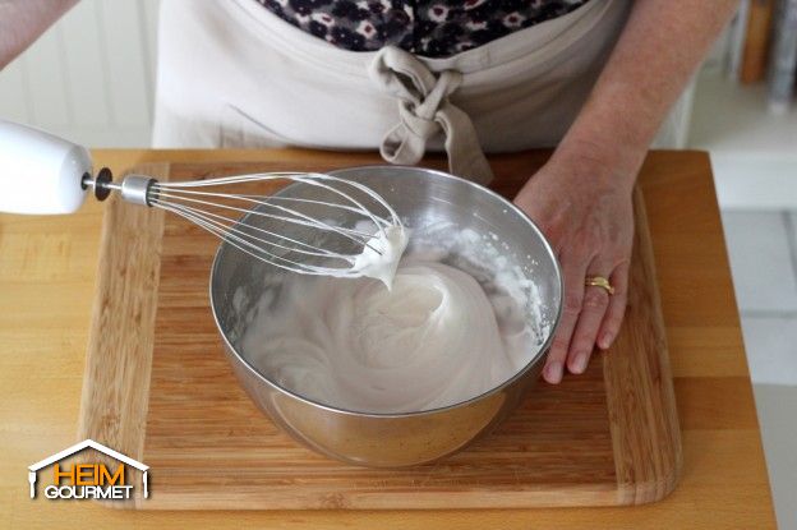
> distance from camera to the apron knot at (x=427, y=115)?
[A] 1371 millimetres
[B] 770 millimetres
A
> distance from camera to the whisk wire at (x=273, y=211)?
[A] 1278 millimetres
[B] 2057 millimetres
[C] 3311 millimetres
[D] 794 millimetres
A
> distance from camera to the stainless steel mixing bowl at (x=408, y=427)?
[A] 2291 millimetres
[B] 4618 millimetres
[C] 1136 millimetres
C
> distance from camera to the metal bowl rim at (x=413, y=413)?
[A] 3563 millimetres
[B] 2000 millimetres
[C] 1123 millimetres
C
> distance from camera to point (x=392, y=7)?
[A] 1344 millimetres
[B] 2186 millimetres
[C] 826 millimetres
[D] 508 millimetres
A
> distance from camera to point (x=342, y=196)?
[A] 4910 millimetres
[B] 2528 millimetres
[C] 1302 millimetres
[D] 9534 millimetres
C
